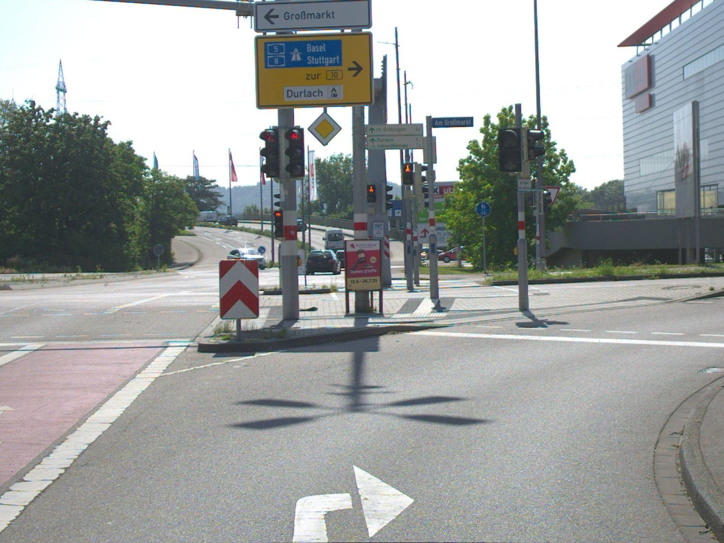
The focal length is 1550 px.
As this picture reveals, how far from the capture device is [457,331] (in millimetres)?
22668

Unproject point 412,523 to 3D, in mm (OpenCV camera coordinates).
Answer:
(274, 1378, 8525)

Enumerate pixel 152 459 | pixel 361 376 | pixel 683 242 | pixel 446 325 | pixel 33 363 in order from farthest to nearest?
pixel 683 242
pixel 446 325
pixel 33 363
pixel 361 376
pixel 152 459

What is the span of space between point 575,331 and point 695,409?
8.87m

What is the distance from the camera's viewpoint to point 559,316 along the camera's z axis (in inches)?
1002

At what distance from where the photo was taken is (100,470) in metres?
10.5

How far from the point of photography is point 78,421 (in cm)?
1309

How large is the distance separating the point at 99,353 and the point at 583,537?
13.0 meters

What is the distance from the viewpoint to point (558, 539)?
815cm

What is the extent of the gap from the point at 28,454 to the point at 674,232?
5734cm

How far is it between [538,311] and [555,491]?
17.0 metres

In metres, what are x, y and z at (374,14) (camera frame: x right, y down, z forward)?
(0.21, -4.20, 25.45)

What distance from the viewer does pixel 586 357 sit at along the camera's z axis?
18.6 meters

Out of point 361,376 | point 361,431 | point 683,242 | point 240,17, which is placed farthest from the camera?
point 683,242

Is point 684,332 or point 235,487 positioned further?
point 684,332

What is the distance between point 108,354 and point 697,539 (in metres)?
13.1

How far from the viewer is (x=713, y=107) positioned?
56.9 metres

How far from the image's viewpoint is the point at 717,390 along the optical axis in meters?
15.0

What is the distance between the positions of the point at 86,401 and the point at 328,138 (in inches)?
460

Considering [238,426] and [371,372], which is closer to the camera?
[238,426]

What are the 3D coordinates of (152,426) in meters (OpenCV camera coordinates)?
(-1.72, 1.27, 12.82)

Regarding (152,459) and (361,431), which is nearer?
(152,459)

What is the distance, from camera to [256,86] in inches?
1006
